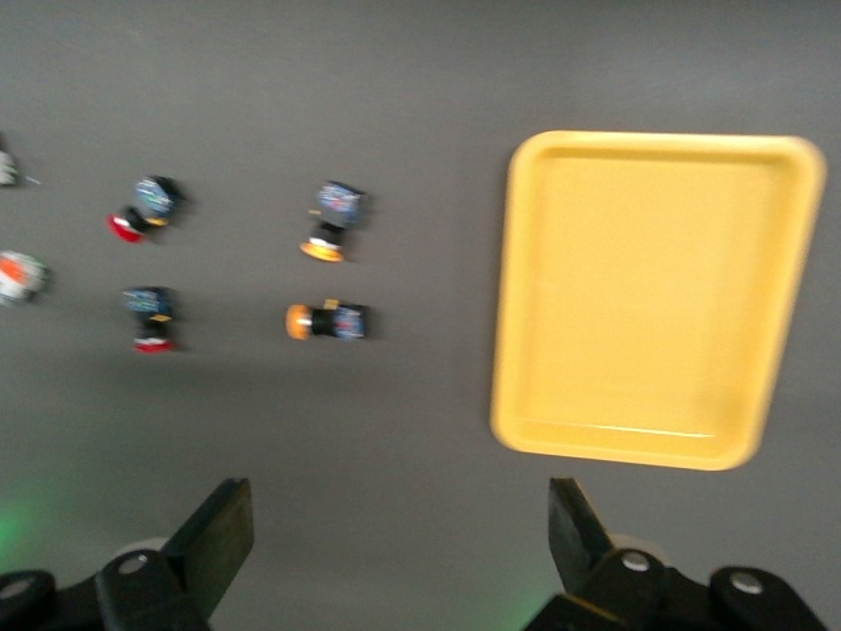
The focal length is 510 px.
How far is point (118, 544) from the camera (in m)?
0.75
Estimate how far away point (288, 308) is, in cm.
58.7
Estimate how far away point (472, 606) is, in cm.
67.2
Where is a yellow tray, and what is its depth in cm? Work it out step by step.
Position in the image: (655, 253)
Opposite edges: (641, 462), (670, 135)
Size in pixels = √((670 − 641)² + (462 − 135)²) = 328 px
Physical size ≈ 33.1 cm
Depth = focal length × physical size ÷ size in pixels = 510 × 33.1 ÷ 328 = 51.5 cm
